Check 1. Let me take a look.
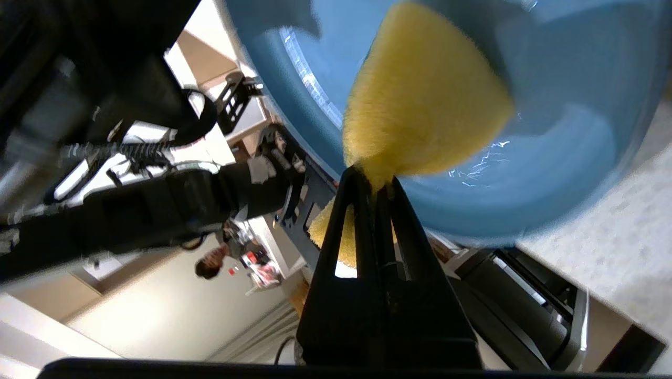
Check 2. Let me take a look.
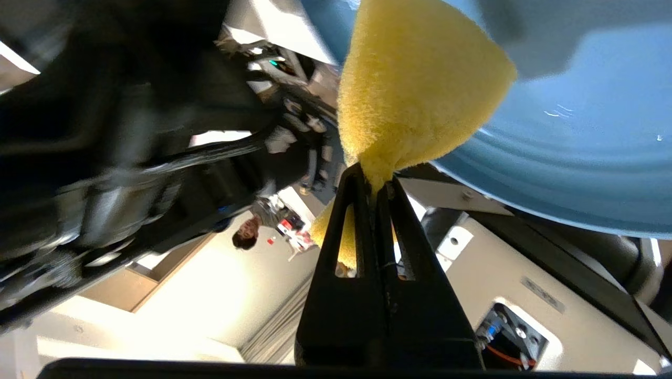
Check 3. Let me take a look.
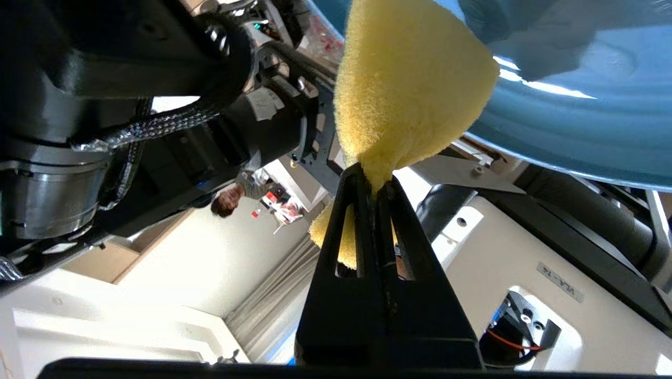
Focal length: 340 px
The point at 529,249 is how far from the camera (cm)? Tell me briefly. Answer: The depth at the point at 529,249 is 28.4 centimetres.
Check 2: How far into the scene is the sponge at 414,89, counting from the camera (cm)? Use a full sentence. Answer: The sponge at 414,89 appears at a camera distance of 11.0 centimetres.
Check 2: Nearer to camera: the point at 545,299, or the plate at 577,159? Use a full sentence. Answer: In the comparison between the point at 545,299 and the plate at 577,159, the closer to the camera is the plate at 577,159.
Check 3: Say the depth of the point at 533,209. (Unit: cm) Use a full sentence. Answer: The image puts the point at 533,209 at a depth of 30.9 centimetres.
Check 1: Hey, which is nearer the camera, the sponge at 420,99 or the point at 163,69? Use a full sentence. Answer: Of the two, the sponge at 420,99 and the point at 163,69, the one nearest the camera is the sponge at 420,99.
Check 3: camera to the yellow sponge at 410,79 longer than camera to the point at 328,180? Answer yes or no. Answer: No.
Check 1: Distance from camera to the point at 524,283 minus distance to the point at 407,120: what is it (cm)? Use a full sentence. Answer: From the viewpoint, the point at 524,283 is farther than the point at 407,120 by approximately 33.8 centimetres.
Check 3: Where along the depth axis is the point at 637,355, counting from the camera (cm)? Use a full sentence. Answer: Along the camera's viewing axis, the point at 637,355 is 24.5 centimetres out.
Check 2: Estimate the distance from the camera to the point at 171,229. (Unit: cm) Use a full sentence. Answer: Seen from the camera, the point at 171,229 lies at a depth of 34.6 centimetres.
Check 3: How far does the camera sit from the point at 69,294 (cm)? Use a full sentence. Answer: The z-distance from the camera to the point at 69,294 is 275.2 centimetres.
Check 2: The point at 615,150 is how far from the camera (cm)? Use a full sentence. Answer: The distance between the lens and the point at 615,150 is 13.7 centimetres.
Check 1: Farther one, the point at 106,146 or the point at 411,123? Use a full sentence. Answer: Seen from the camera, of the point at 106,146 and the point at 411,123 the further one is the point at 106,146.
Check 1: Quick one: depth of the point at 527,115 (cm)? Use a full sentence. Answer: The range from the camera to the point at 527,115 is 12.9 centimetres.
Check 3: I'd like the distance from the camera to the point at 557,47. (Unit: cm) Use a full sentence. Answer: The point at 557,47 lies at roughly 13.0 centimetres from the camera.
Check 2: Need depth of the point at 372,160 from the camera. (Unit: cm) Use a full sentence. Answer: The camera is separated from the point at 372,160 by 11.1 centimetres.
